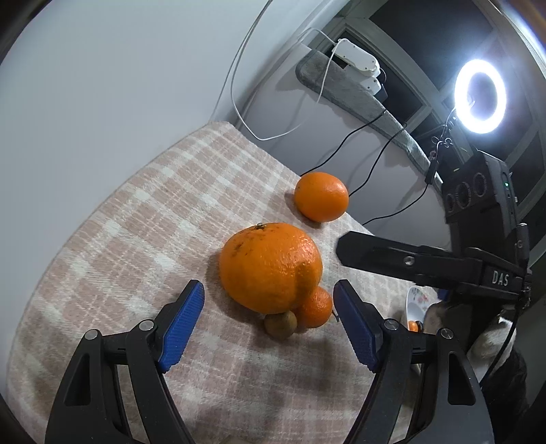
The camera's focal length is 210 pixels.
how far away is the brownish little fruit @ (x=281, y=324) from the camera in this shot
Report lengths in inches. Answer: 5.5
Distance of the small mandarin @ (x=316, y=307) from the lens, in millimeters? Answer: 152
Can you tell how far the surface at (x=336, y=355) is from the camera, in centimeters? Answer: 16.7
